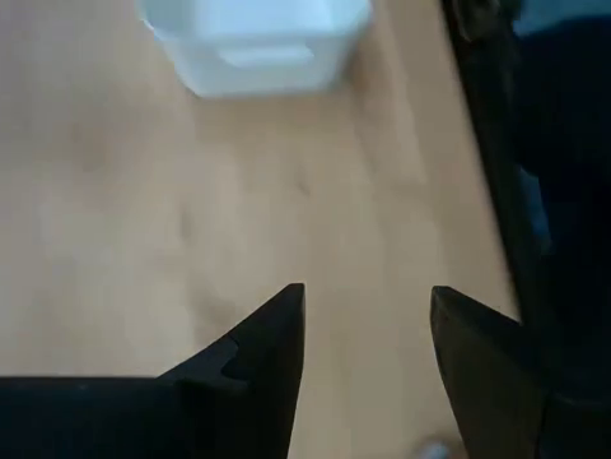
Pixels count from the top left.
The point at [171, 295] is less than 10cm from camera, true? Nope
